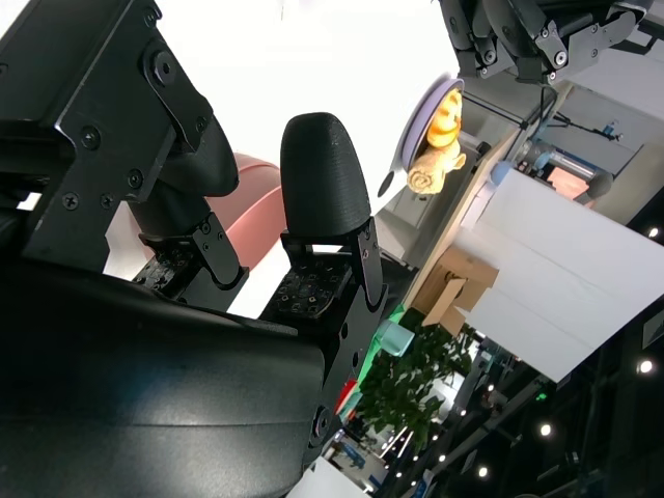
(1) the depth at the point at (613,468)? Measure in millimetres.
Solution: The depth is 2851 mm.
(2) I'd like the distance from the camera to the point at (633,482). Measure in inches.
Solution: Maybe 104.4 in.
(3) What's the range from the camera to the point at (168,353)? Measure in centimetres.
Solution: Estimated at 6.0 cm.
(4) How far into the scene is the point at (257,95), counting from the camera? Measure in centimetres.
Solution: Depth: 32.7 cm.
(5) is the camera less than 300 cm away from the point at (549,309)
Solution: Yes
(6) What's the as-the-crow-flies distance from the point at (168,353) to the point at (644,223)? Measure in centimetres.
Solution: Estimated: 463.7 cm.
